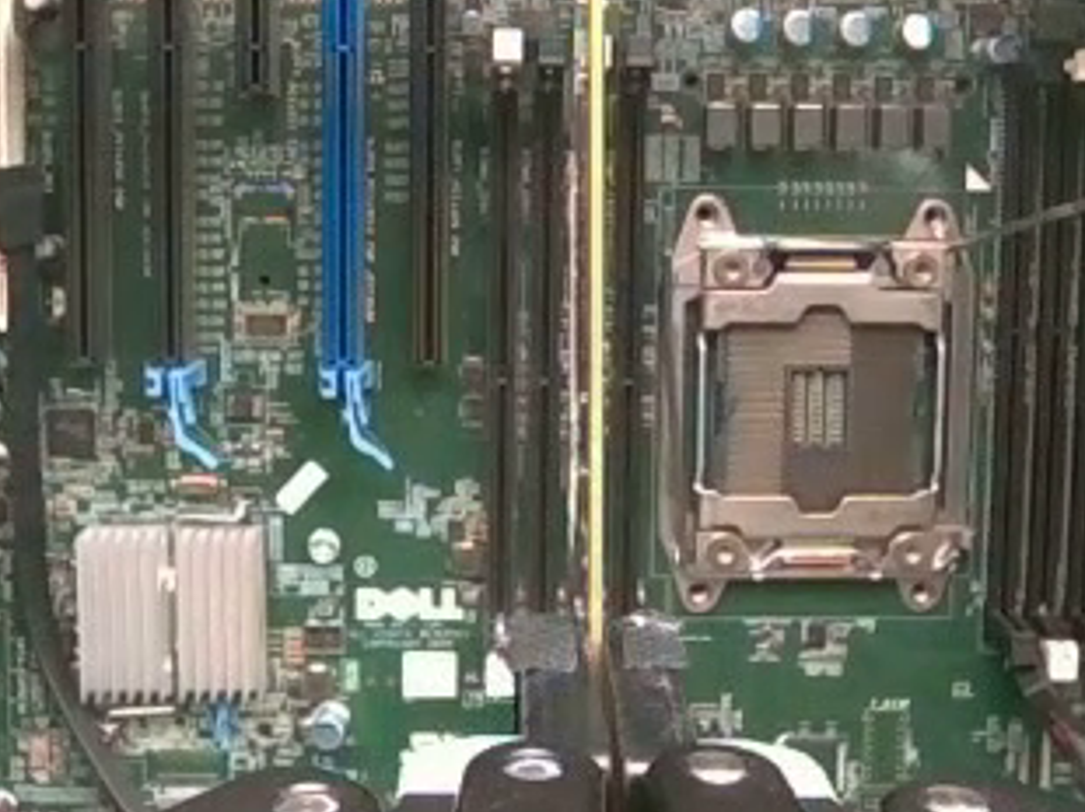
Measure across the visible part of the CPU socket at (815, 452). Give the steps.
Actual span ≈ 8.4 cm
Edges: (815, 239), (815, 579)
Span in the image = 579 − 239 = 340 px
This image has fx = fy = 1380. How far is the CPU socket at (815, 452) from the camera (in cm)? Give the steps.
Depth = focal length × actual span ÷ span in the image = 1380 × 8.4 ÷ 340 = 34.1 cm
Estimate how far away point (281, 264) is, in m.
0.337
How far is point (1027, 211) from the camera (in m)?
0.338
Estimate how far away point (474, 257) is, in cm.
33.9
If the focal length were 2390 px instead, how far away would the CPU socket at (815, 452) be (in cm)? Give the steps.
Depth = focal length × actual span ÷ span in the image = 2390 × 8.4 ÷ 340 = 59.0 cm
